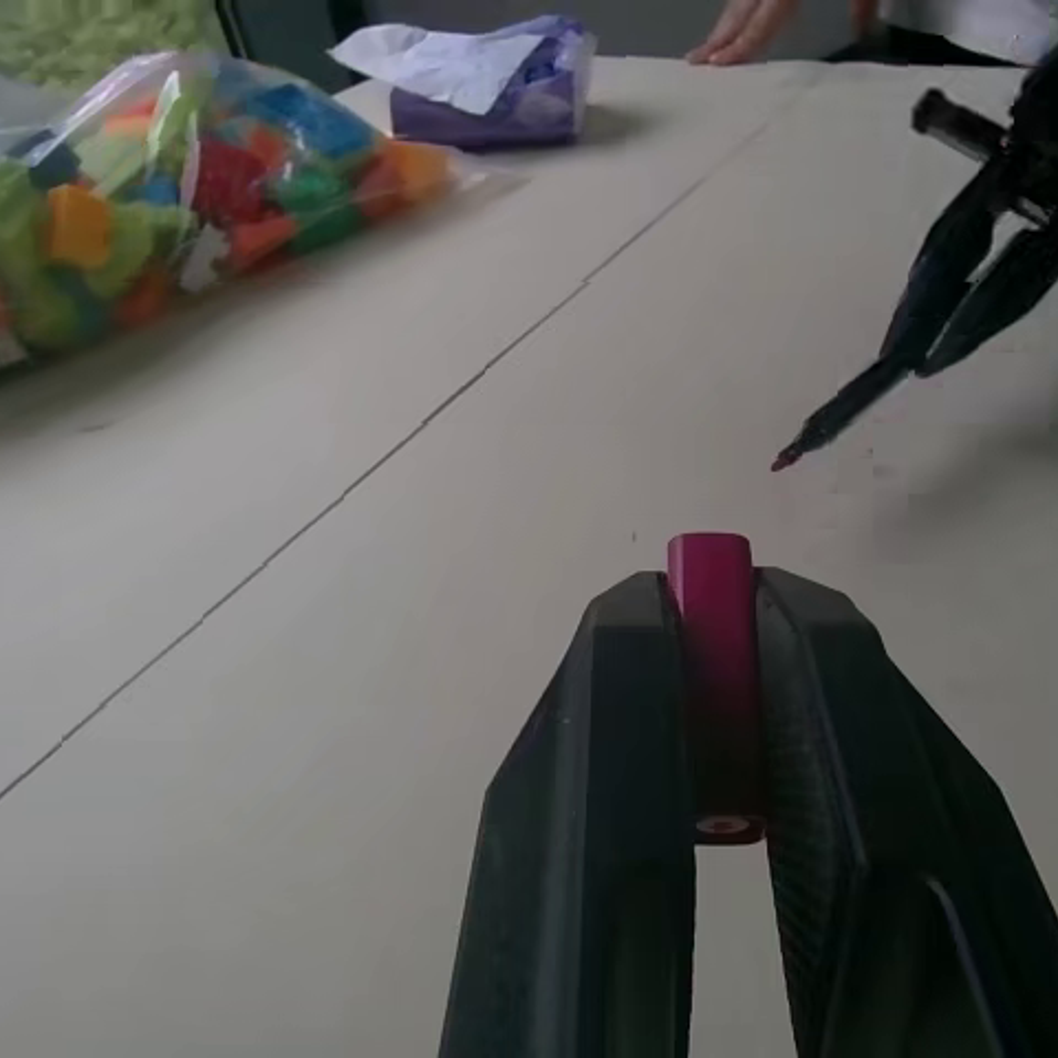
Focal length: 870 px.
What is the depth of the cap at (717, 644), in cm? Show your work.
Real span: about 3.1 cm
Edge pixels: (705, 534), (739, 840)
Apparent span = sqrt((739 - 705)^2 + (840 - 534)^2) = 308 px
Distance = focal length * real span / apparent span = 870 * 3.1 / 308 = 8.8 cm
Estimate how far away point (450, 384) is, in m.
0.331
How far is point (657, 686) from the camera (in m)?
0.071
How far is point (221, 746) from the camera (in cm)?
21.2
